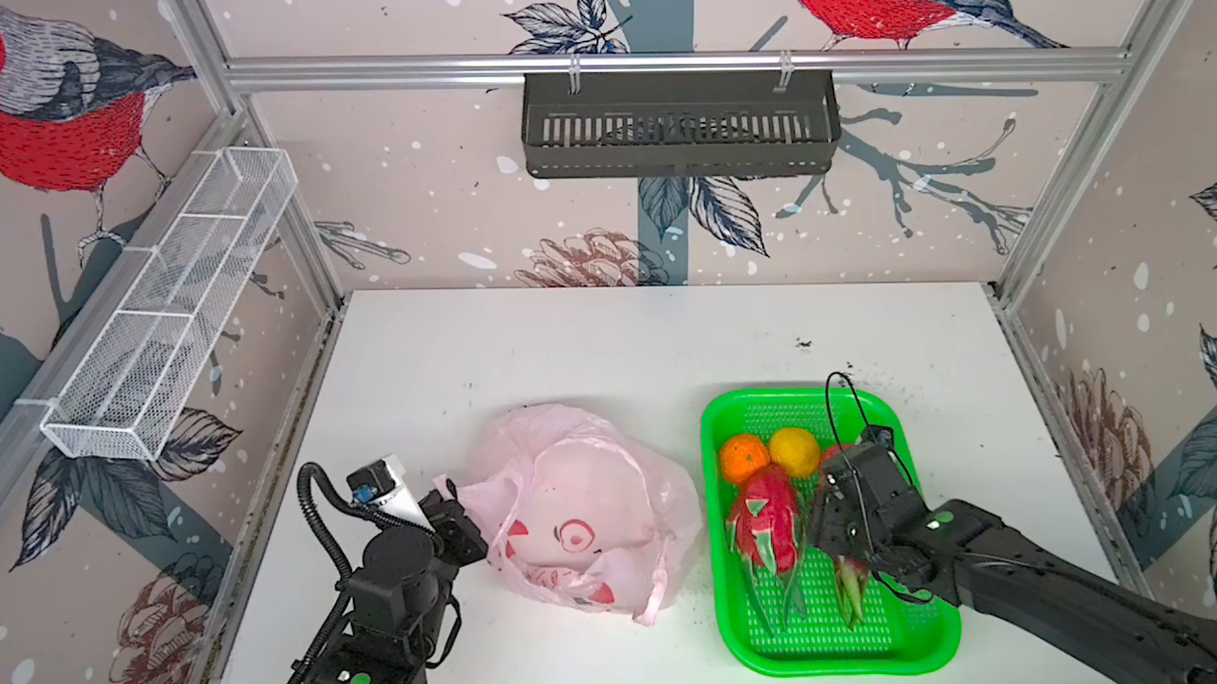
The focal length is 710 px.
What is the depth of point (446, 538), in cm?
70.8
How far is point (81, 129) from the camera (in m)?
0.752
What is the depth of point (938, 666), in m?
0.750
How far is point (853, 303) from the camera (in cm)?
123.4
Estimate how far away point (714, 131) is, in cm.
109.3
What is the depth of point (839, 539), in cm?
78.6
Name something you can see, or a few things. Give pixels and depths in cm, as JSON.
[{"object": "black hanging wire basket", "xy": [782, 120], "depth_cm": 97.4}]
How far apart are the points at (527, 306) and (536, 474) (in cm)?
51.3
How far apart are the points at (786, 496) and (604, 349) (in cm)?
41.1
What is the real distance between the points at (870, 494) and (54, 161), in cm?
87.5
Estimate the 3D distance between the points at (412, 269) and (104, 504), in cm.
61.0
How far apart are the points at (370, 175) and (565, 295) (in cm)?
37.1
